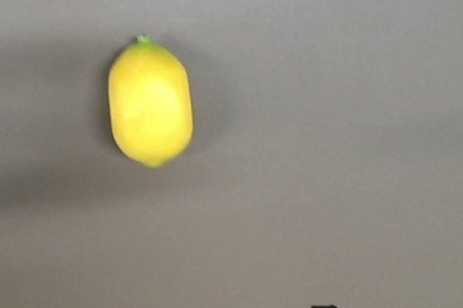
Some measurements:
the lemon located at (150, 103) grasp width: 5.7 cm
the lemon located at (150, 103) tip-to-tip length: 9.4 cm
